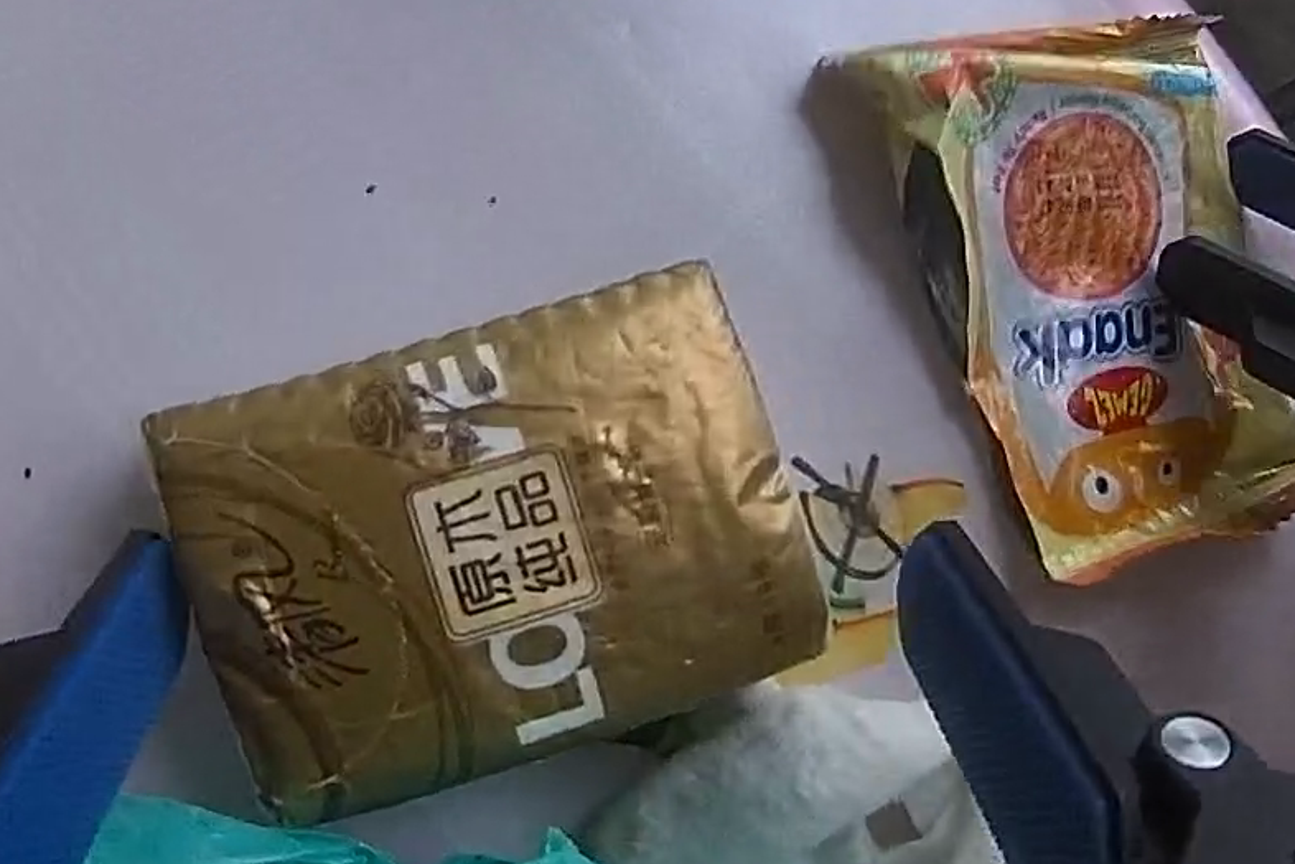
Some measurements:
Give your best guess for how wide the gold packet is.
50 mm
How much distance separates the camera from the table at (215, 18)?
149 mm
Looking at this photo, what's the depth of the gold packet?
111 mm
